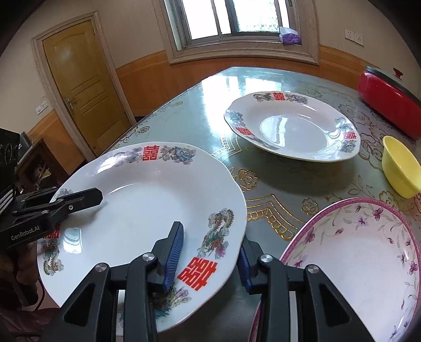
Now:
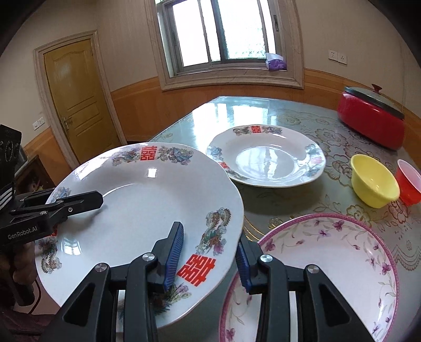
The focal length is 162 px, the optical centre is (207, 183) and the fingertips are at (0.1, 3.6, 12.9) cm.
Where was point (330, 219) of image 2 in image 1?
[370, 205]
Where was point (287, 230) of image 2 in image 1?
[329, 216]
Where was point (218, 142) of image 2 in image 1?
[237, 107]
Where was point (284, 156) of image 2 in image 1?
[313, 128]
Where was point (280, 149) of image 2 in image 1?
[308, 120]
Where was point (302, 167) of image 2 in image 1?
[336, 141]
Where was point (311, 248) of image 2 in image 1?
[349, 239]
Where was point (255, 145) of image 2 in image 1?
[279, 113]
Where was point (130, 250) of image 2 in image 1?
[131, 249]
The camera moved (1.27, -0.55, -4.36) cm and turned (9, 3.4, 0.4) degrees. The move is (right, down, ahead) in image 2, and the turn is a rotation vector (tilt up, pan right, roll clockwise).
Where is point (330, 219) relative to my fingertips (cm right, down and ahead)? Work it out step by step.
Same point in image 1: (370, 205)
Lens distortion: too large to triangulate
Depth by eye ≈ 14.3 cm
Right of the camera ≈ 14.1 cm
Down from the camera ≈ 4.1 cm
From the fingertips = (right, down, depth) - fingertips = (14.1, 4.1, 14.3) - (0.1, 3.6, 12.9) = (14.0, 0.5, 1.4) cm
Between the fingers? no
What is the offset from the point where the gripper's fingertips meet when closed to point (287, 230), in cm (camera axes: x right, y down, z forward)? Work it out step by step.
Same point in image 1: (329, 216)
Lens distortion: too large to triangulate
Depth by eye ≈ 14.9 cm
Right of the camera ≈ 8.4 cm
Down from the camera ≈ 4.9 cm
From the fingertips = (right, down, depth) - fingertips = (8.4, 4.9, 14.9) - (0.1, 3.6, 12.9) = (8.3, 1.3, 2.0) cm
Between the fingers? no
